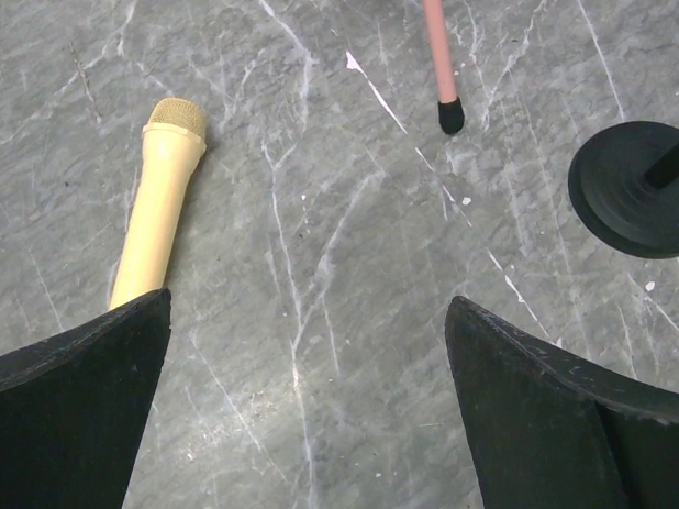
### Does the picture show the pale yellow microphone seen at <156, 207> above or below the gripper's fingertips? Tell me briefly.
The pale yellow microphone seen at <156, 207> appears above the gripper's fingertips in the picture.

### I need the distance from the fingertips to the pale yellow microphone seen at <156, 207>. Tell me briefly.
Around 24.0 cm, I'd say.

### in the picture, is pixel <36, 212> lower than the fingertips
No.

